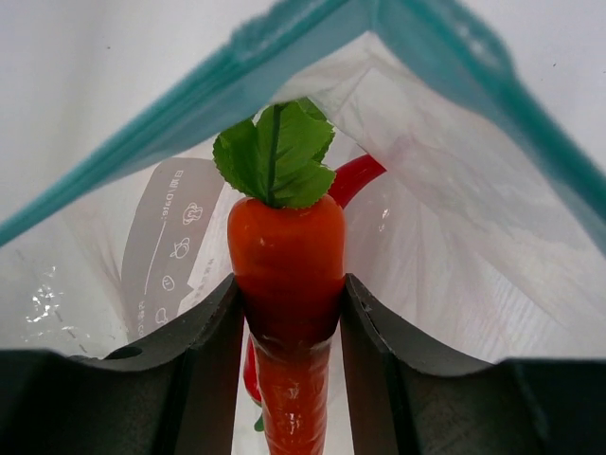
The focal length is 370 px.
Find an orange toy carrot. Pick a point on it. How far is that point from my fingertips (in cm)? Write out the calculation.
Where the fingertips would meet: pixel (293, 281), depth ≈ 14.9 cm
Orange toy carrot: pixel (285, 229), depth ≈ 11.1 cm
Forward = object depth − fingertip depth = 11.1 − 14.9 = -3.8 cm
Right of the fingertips ≈ -0.1 cm
Down from the fingertips ≈ -2.0 cm
Total distance = √(forward² + right² + down²) = √((-3.8)² + (-0.1)² + (-2.0)²) = 4.3 cm
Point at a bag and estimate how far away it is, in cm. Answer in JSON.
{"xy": [478, 236], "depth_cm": 20.6}
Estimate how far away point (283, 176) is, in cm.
11.1
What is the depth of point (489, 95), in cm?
20.2
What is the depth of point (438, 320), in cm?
21.5
